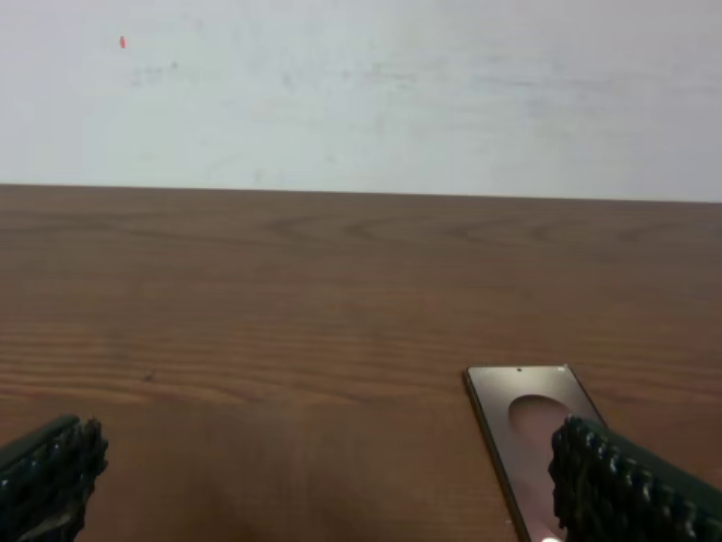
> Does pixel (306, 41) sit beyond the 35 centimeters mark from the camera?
yes
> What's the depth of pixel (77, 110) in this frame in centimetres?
about 54.0 centimeters
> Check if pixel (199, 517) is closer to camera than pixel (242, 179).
yes
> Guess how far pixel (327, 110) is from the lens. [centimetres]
about 56.8 centimeters
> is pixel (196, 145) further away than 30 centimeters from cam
yes
